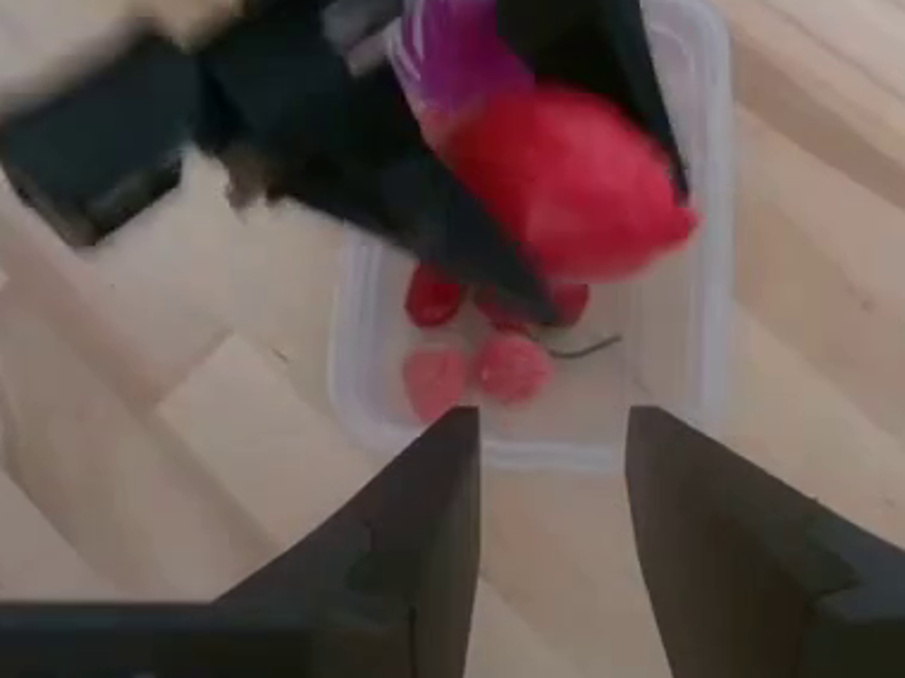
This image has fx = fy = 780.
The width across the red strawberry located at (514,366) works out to 2.5 centimeters.
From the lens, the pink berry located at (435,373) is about 28.4 centimeters away.
